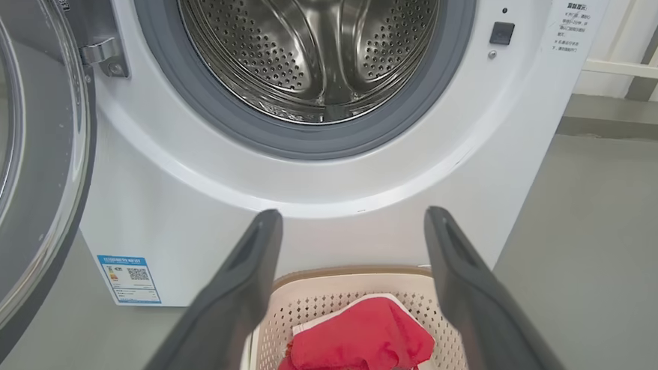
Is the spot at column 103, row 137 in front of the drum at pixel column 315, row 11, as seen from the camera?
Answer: Yes
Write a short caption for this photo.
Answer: A gripper reaches toward laundry in front of a washing machine.
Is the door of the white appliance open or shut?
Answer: Open
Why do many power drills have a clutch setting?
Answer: It limits the turning force so that screws aren't overdriven or stripped.
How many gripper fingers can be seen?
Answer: There are two gripper fingers in view.
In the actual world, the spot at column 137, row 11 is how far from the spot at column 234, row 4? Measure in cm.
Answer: Approx. 30.3 cm
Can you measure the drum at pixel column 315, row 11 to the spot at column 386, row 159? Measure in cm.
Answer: Approx. 33.8 cm
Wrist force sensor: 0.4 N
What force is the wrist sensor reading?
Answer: The wrist sensor reads 0.4 N.
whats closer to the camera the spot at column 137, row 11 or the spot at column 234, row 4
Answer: The spot at column 137, row 11
